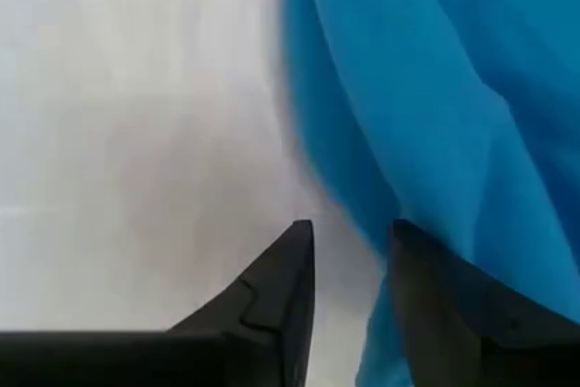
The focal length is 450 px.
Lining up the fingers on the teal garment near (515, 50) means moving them 0.060 metres right and 0.039 metres up.
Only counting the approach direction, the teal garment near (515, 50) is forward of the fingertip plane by 0.061 metres.
